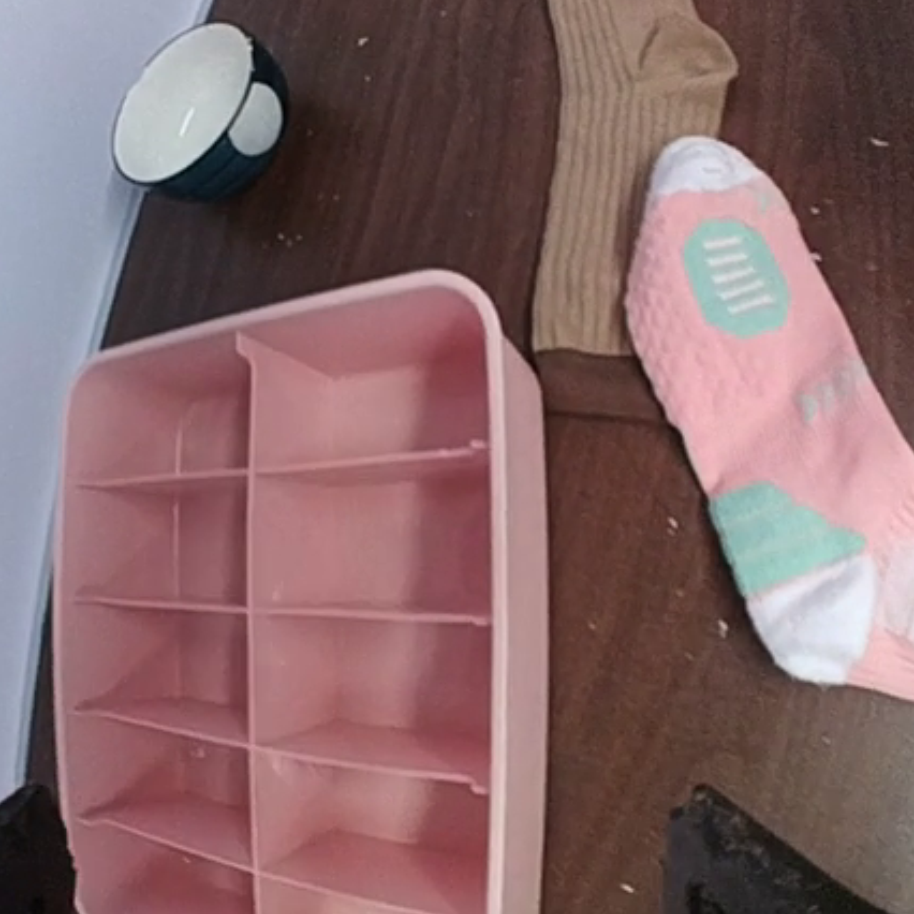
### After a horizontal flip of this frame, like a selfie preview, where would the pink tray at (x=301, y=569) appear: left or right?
right

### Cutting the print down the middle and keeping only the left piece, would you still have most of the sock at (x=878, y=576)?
no

